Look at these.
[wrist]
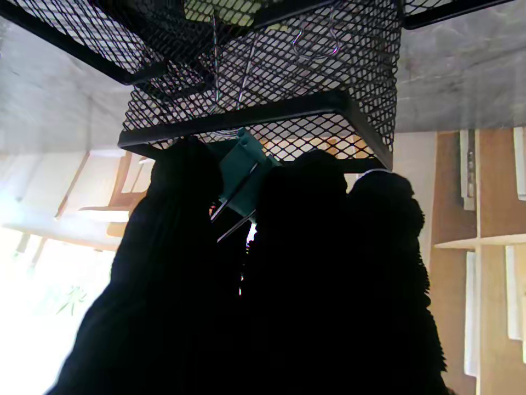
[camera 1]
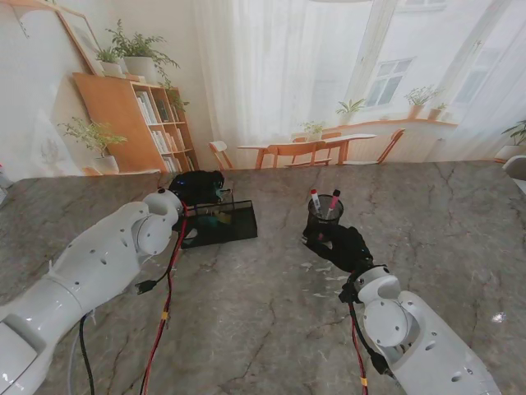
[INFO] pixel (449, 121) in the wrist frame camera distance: 26.2 cm.
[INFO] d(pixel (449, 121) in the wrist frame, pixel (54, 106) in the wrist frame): 43.8 cm.
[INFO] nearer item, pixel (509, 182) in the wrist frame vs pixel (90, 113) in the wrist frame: Pixel (509, 182) in the wrist frame.
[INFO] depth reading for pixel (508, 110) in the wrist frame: 23.2 cm.
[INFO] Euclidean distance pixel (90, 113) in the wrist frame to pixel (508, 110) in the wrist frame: 43.2 cm.
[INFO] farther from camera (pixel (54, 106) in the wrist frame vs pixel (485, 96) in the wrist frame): Pixel (54, 106) in the wrist frame.
